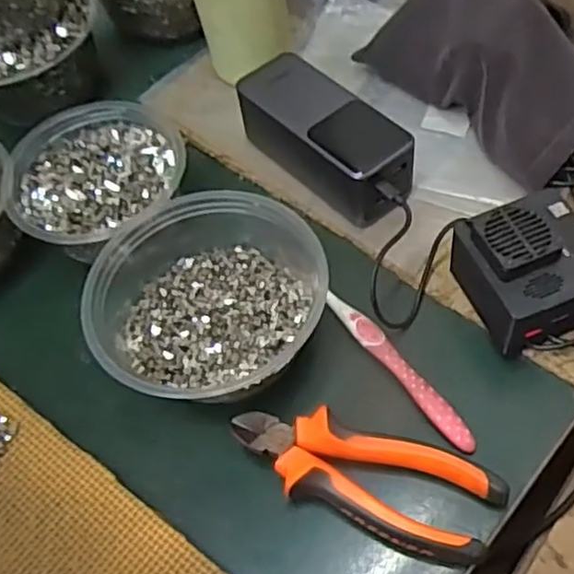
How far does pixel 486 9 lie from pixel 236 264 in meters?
0.24

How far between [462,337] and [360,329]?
0.07 metres

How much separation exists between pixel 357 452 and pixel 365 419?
0.03m

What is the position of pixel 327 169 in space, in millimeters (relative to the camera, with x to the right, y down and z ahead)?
(28, -76, 453)

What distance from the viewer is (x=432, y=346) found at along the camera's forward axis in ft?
1.42

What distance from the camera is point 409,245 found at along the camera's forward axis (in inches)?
17.66

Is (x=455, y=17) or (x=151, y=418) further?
(x=455, y=17)

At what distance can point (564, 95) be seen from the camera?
0.44 meters

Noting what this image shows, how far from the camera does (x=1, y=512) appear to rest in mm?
387

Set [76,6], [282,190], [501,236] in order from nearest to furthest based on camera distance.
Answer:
[501,236]
[282,190]
[76,6]

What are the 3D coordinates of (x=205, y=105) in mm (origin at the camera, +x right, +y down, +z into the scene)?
(-60, -137, 541)

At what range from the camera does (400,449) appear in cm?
36.0

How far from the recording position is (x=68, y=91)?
545 mm

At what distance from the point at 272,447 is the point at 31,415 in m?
0.15

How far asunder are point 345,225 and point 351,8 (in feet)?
0.70

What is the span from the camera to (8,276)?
486 mm

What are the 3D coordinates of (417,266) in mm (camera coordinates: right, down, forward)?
(87, -13, 441)

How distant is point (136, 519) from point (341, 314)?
0.557 ft

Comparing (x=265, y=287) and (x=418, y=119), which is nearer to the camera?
(x=265, y=287)

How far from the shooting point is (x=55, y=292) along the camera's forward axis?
46.8 centimetres

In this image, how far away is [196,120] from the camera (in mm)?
534

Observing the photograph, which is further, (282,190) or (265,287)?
(282,190)

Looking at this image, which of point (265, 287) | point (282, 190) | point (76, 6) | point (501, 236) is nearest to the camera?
point (501, 236)
